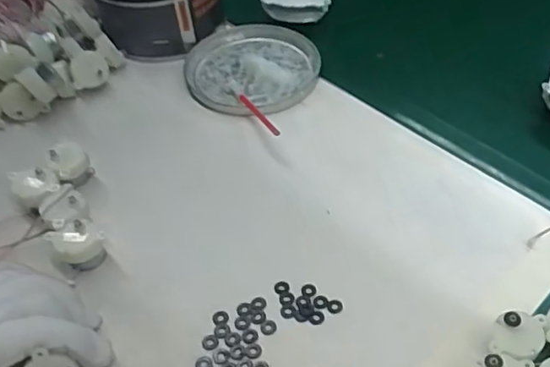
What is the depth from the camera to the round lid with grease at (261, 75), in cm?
56.4
